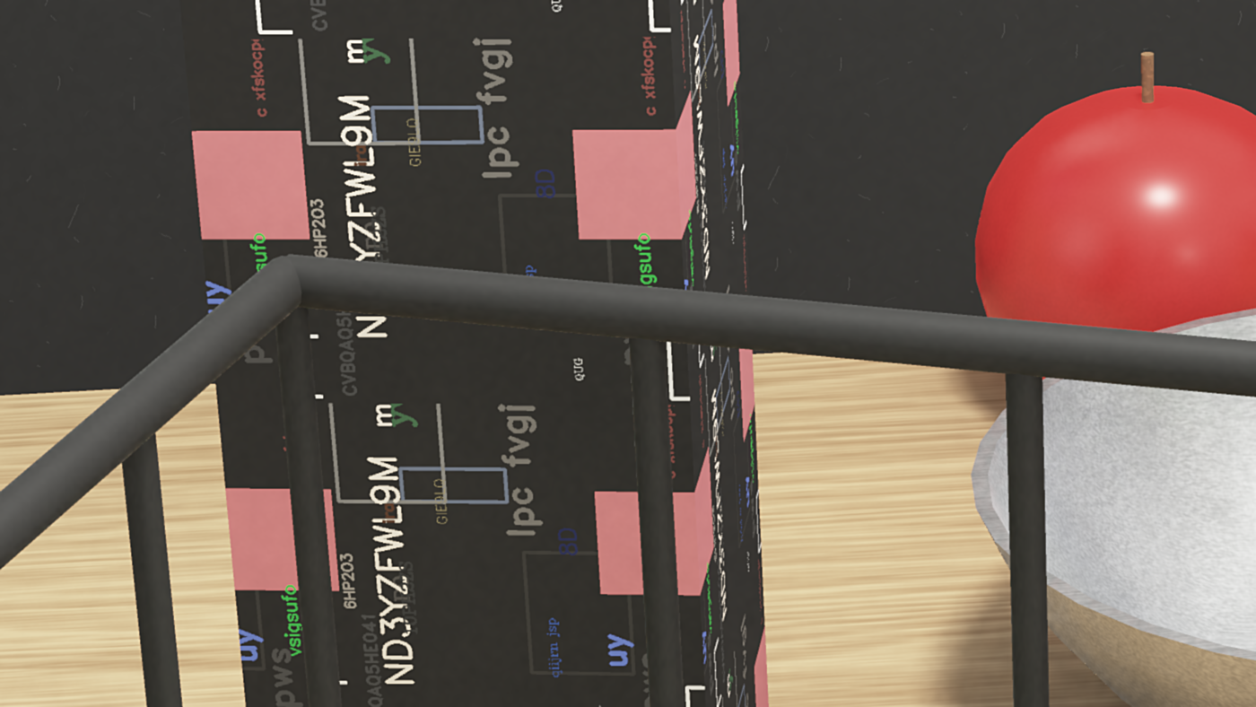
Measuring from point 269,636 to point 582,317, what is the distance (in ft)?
0.39

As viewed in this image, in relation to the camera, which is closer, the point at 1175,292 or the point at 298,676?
the point at 298,676

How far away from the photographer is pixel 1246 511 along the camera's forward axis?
0.89 meters

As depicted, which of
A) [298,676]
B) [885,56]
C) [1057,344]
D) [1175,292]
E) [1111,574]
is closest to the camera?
[1057,344]

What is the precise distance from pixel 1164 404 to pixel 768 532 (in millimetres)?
90

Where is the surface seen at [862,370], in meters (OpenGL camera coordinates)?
(0.050, -0.004, -1.008)

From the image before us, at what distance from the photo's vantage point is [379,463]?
688 mm

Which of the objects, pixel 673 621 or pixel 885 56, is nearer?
pixel 673 621

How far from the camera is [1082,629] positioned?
0.79 meters

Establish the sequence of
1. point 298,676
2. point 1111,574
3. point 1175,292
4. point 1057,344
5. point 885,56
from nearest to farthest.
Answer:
point 1057,344 → point 298,676 → point 1111,574 → point 1175,292 → point 885,56

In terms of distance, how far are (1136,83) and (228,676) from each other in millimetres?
478

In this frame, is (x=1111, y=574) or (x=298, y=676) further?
(x=1111, y=574)

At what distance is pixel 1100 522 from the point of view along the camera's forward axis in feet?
2.85

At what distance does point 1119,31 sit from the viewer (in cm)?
128.6

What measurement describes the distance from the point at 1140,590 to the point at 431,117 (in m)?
0.25

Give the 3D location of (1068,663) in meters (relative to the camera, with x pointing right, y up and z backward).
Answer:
(0.082, -0.057, -0.872)

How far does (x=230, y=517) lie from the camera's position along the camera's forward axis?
0.69m

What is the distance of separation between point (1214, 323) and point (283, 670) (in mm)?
258

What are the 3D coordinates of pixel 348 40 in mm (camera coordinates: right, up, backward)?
(-39, 44, -663)

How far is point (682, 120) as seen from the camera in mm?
668

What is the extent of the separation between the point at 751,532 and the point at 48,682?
0.19 m

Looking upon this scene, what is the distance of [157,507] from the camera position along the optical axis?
585 mm

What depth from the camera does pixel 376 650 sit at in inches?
27.54
